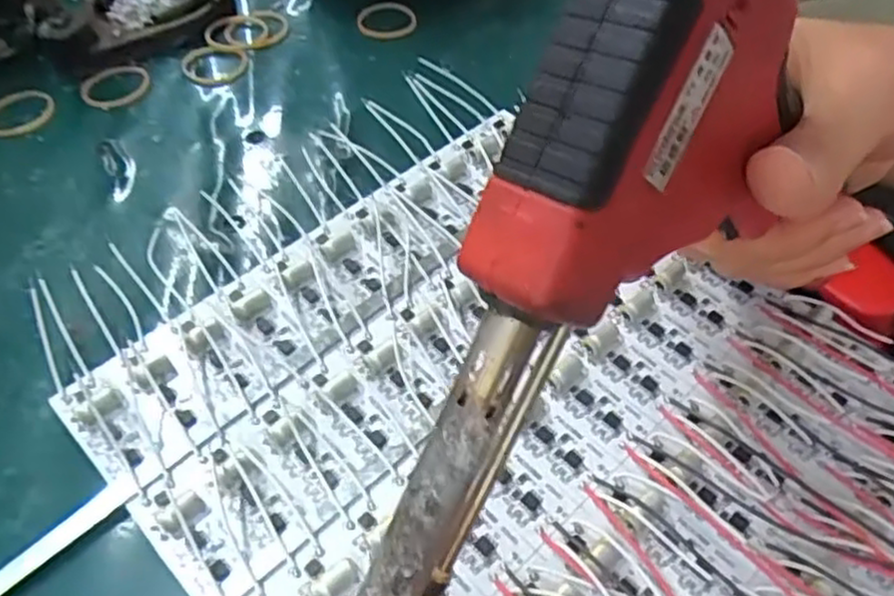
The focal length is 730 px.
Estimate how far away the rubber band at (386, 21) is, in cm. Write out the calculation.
Edges: (356, 23), (417, 19)
Physical size ~ 3.1 cm
Apparent size = sqrt((417 - 356)**2 + (23 - 19)**2) = 61 px
Depth = focal length * physical size / apparent size = 730 * 3.1 / 61 = 37.1 cm
